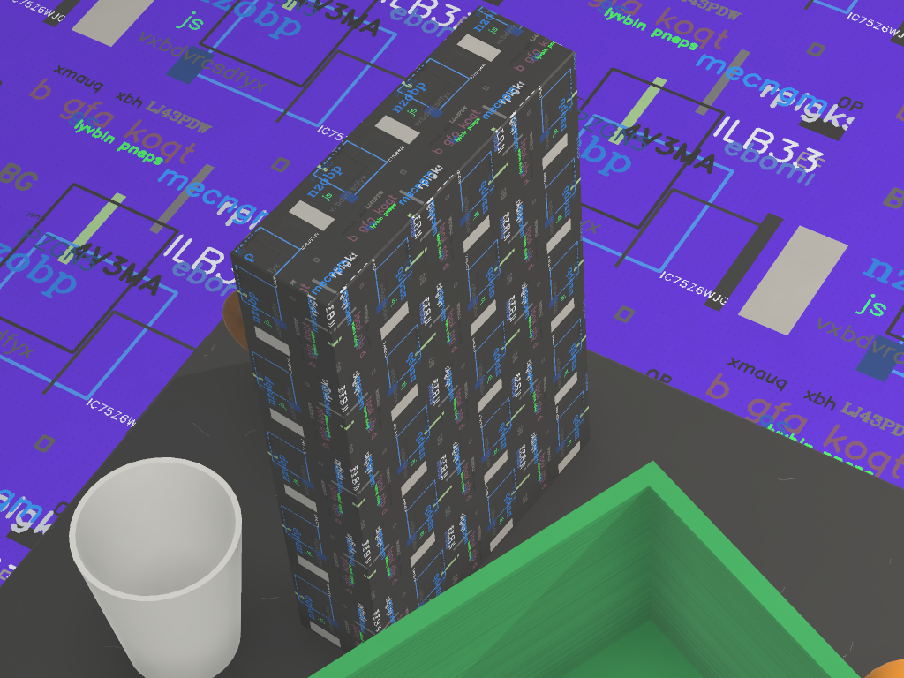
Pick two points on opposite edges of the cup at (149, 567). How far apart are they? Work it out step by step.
Actual span: about 7.8 cm
Edges: (78, 567), (241, 567)
Span in pixels = 241 - 78 = 163 px
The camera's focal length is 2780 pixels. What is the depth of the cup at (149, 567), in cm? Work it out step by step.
Distance from the camera = focal length * actual span / span in pixels = 2780 * 7.8 / 163 = 133.0 cm
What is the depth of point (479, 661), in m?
1.313
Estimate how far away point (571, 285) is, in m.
1.352
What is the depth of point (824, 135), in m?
2.776
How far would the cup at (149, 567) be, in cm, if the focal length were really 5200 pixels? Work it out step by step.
Distance from the camera = focal length * actual span / span in pixels = 5200 * 7.8 / 163 = 248.8 cm
